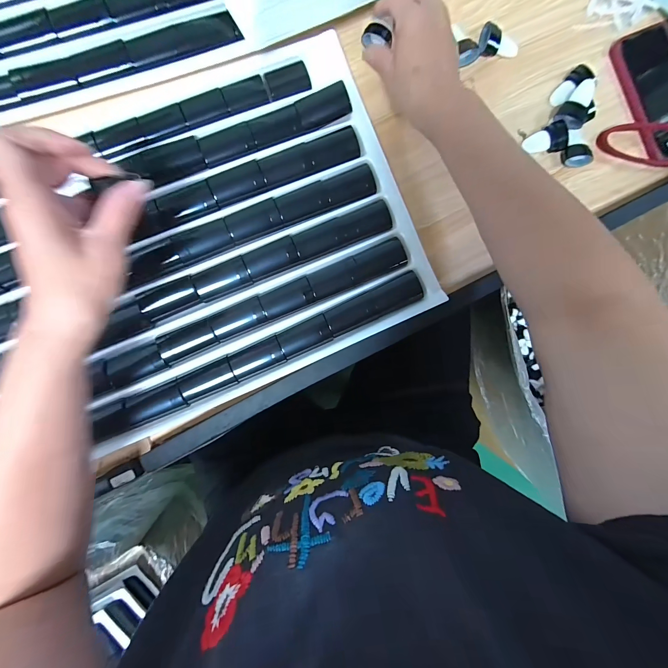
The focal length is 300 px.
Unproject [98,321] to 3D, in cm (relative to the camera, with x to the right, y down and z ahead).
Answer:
(-17.5, -1.0, 22.4)

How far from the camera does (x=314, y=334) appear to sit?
339 mm

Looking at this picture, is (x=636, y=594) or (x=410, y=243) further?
(x=410, y=243)

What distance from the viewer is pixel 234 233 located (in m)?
0.330

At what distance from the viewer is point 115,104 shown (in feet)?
1.052

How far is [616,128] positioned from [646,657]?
529 millimetres

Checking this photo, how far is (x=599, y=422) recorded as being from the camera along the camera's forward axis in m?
0.200

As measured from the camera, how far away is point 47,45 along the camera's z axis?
1.022 ft

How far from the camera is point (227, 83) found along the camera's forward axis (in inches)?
13.01

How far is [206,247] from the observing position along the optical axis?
12.81 inches

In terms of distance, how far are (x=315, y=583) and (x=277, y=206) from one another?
13.25 inches

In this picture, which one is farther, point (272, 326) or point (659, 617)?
point (272, 326)

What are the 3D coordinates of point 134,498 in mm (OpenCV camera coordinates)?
(-484, 399, 732)

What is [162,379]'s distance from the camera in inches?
12.70

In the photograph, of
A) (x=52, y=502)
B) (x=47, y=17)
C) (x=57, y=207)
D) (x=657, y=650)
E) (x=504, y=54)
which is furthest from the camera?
(x=504, y=54)

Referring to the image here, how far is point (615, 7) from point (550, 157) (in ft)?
0.700

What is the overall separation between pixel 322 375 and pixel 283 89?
32.4cm

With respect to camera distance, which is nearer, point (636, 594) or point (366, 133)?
point (636, 594)

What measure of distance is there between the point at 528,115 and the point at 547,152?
2.08 inches

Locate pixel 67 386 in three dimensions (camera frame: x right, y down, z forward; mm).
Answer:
(-201, 40, 229)

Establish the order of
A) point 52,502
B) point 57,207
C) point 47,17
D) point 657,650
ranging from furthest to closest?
point 47,17 > point 52,502 > point 57,207 > point 657,650

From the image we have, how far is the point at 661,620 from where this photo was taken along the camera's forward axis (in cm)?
13.0

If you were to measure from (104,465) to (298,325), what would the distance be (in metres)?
0.263
